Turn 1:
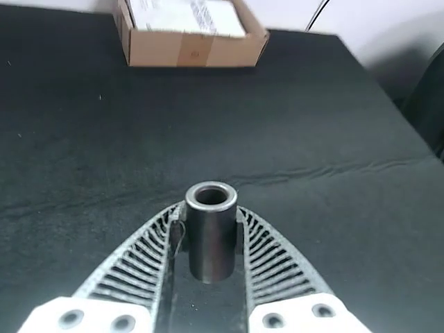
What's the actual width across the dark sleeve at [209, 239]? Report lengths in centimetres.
2.0 cm.

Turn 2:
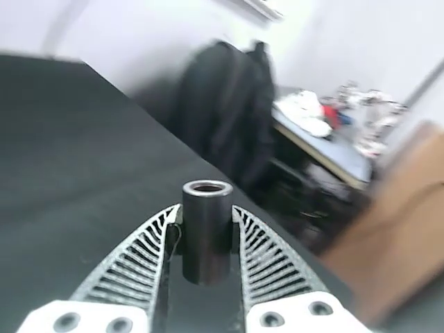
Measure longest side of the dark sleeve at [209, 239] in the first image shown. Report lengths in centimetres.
4.3 cm.

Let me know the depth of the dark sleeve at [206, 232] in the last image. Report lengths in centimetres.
12.3 cm.

